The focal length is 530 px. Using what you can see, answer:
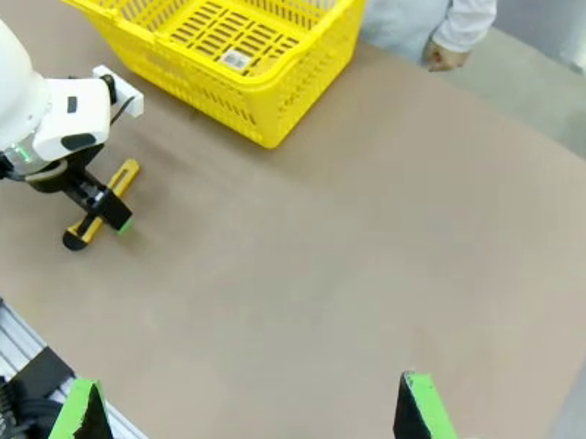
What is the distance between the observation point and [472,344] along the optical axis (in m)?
0.546

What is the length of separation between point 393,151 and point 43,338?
51.0 centimetres

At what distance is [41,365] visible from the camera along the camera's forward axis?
636 millimetres

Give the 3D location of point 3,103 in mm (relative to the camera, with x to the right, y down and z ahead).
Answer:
(-236, -97, 388)

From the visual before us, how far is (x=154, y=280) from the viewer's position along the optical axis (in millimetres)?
665

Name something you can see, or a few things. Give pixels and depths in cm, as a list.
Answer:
- knife (91, 224): 61.0 cm

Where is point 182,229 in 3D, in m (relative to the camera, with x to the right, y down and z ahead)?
(-0.143, 0.012, 0.684)

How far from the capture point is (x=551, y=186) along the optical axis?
58.8 cm

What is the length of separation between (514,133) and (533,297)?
20.7 cm

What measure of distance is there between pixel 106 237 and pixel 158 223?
0.077m

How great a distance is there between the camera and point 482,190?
60.7 cm

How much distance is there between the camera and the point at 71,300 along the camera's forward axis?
2.148 feet

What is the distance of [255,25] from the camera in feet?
2.401

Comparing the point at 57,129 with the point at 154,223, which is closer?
the point at 57,129

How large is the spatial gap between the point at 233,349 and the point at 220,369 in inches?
1.12

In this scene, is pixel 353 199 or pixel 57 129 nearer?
pixel 57 129

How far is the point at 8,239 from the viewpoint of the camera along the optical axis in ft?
2.264
